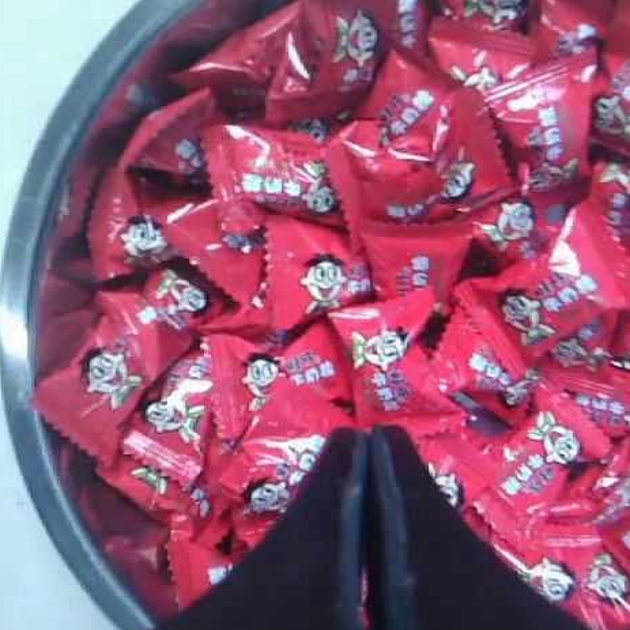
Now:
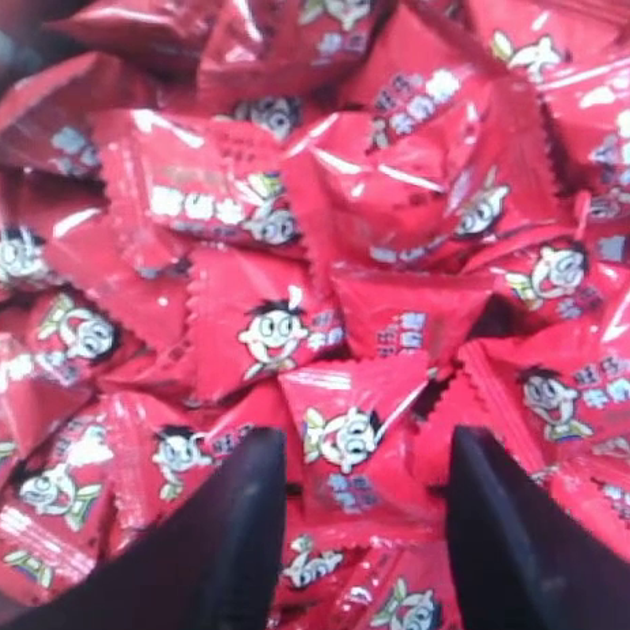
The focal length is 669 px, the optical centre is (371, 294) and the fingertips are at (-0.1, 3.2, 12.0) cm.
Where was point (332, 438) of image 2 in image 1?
[373, 348]
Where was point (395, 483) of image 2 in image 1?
[420, 379]
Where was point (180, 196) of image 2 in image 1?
[260, 179]
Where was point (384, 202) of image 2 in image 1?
[394, 171]
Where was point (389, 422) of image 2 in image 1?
[411, 334]
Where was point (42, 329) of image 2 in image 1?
[158, 292]
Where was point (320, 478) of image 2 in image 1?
[366, 378]
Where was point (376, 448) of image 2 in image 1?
[404, 353]
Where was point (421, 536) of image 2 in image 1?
[444, 426]
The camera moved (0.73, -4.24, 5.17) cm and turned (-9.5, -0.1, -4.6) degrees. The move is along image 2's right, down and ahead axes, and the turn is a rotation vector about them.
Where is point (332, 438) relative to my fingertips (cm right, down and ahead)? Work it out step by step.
Match in image 1: (373, 348)
Lens distortion: small
Corrected for the turn = (373, 348) rotated by (9.5, 0.1, 4.6) degrees = (374, 237)
Disparity in y = 237 − 438 = -201 px
Pixels from centre = 237 − 294 = -57 px
Depth = (focal length × move down − pixels from centre × move ahead) ÷ disparity = (669 × (-4.24) − (-57) × 5.17) ÷ (-201) = (-2836.56 − (-294.69)) ÷ (-201) = -2541.87 ÷ (-201) = 12.6 cm
Right of the camera = (x − centre x) × depth ÷ focal length = (332 − 371) × 12.6 ÷ 669 = -0.7 cm
Down from the camera = (y − centre y) × depth ÷ focal length = (438 − 294) × 12.6 ÷ 669 = 2.7 cm
Offset = (right, down, depth) − fingertips = (-0.7, 2.7, 12.6) − (-0.1, 3.2, 12.0) = (-0.6, -0.5, 0.6) cm
Would closing now pinch that exact spot? maybe
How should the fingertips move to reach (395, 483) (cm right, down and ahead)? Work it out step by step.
Match in image 1: (420, 379)
Lens distortion: small
Corrected for the turn = (420, 379) rotated by (9.5, 0.1, 4.6) degrees = (418, 271)
Disparity in y = 271 − 483 = -212 px
Pixels from centre = 271 − 294 = -23 px
Depth = (focal length × move down − pixels from centre × move ahead) ÷ disparity = (669 × (-4.24) − (-23) × 5.17) ÷ (-212) = (-2836.56 − (-118.91)) ÷ (-212) = -2717.65 ÷ (-212) = 12.8 cm
Right of the camera = (x − centre x) × depth ÷ focal length = (395 − 371) × 12.8 ÷ 669 = 0.5 cm
Down from the camera = (y − centre y) × depth ÷ focal length = (483 − 294) × 12.8 ÷ 669 = 3.6 cm
Offset = (right, down, depth) − fingertips = (0.5, 3.6, 12.8) − (-0.1, 3.2, 12.0) = (0.6, 0.4, 0.8) cm
Would closing now pinch that exact spot? maybe
